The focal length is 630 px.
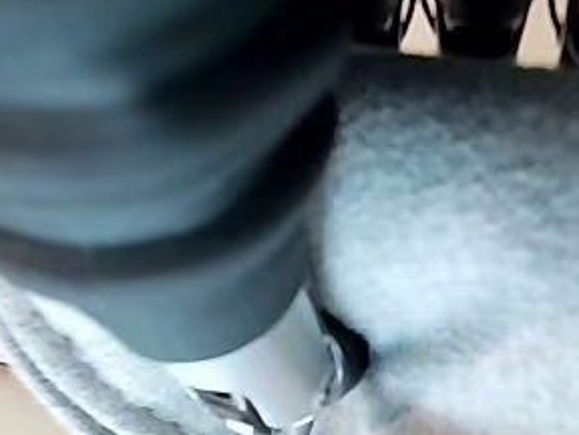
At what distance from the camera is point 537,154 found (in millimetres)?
93

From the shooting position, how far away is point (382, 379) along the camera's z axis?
0.111 metres

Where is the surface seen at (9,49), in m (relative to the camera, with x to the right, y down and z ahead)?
(-0.022, -0.013, 0.055)

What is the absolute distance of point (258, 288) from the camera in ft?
0.285

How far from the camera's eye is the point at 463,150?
0.315 feet

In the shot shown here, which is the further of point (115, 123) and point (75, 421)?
point (75, 421)

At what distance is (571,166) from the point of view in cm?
9.2

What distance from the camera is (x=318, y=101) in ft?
0.272

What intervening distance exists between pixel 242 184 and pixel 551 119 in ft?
0.159

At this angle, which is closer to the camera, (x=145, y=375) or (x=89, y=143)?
(x=89, y=143)

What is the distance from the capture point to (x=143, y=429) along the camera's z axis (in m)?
0.126

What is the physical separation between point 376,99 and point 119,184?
4.7cm

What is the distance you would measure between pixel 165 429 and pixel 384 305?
5.5cm

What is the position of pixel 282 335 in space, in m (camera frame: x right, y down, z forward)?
(-0.001, 0.019, 0.100)

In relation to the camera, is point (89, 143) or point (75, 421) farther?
point (75, 421)

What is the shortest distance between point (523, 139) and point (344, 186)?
0.027 m

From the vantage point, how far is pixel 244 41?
0.067m

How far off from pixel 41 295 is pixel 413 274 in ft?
0.181

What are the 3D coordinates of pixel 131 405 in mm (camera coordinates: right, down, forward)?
(-32, 38, 128)

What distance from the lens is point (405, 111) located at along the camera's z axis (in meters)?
0.098

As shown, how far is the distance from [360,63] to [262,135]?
0.034 meters
